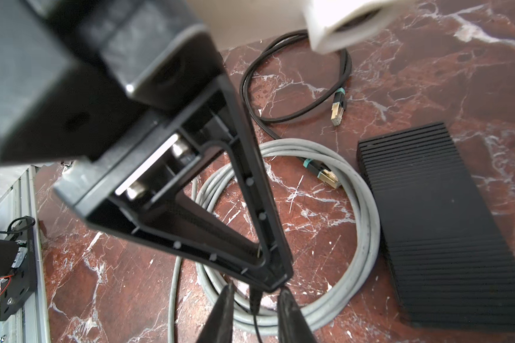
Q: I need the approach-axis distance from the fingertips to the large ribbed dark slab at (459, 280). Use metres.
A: 0.025
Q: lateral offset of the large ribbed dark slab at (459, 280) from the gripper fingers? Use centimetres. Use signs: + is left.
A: -13.4
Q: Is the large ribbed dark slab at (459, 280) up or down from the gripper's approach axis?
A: down
